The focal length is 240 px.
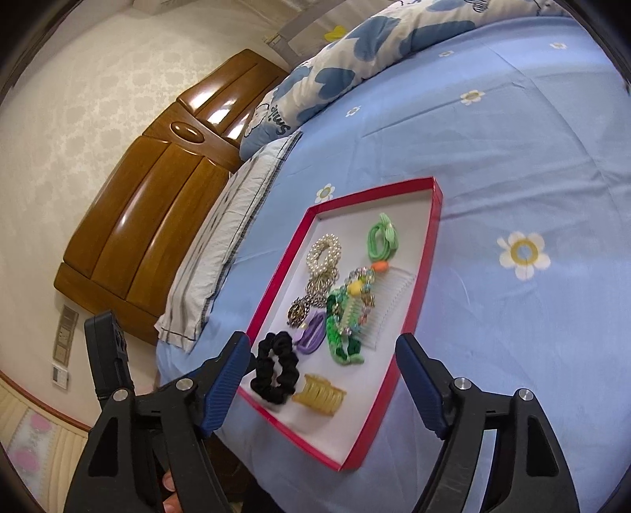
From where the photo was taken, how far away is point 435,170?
262mm

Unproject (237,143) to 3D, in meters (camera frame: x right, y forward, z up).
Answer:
(-0.417, 1.038, 0.635)

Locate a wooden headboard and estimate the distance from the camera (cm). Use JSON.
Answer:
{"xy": [157, 189], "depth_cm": 80.0}

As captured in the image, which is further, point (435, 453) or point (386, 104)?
point (386, 104)

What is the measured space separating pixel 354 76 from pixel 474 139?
610mm

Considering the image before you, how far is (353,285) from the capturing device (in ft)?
0.774

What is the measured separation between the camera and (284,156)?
2.336 feet

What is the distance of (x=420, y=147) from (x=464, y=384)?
0.330m

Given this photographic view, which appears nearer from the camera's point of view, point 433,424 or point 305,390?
point 433,424

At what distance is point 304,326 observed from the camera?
26.7 cm

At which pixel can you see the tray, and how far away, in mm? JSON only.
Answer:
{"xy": [417, 284], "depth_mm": 184}

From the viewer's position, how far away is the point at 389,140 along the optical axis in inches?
14.24

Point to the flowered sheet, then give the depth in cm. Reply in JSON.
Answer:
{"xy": [512, 197], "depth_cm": 17.0}

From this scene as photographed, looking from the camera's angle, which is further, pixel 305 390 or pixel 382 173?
pixel 382 173

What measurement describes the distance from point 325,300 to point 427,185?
178 mm

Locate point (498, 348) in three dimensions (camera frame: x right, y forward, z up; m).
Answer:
(0.125, 0.132, -0.055)

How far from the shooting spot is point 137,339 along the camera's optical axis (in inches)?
30.87

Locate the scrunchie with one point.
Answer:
(275,367)

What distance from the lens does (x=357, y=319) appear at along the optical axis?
0.216 metres

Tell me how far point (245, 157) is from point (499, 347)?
103.7 centimetres

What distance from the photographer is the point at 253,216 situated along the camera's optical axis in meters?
0.630
